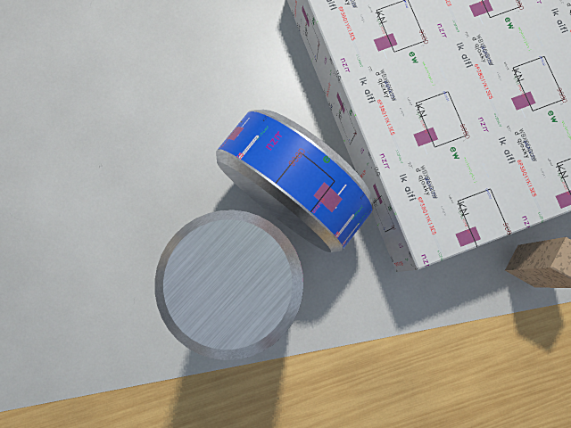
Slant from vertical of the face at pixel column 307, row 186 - 76 degrees
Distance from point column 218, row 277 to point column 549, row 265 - 17.7 cm
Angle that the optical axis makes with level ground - 82 degrees
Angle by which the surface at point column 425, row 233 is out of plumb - 90 degrees
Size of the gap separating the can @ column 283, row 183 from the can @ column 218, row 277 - 1.4 cm
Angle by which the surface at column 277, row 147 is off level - 16 degrees
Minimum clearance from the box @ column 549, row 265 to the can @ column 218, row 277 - 12.7 cm
